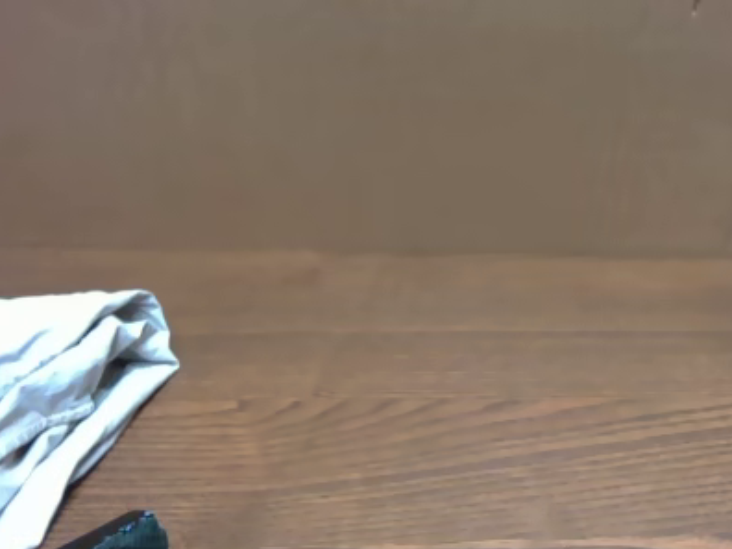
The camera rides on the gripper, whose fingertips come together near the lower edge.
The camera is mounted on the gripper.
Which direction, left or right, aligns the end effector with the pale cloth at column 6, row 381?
left
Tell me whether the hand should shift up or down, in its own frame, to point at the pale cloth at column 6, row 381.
down
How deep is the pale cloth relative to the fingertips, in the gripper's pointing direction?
7.6 inches
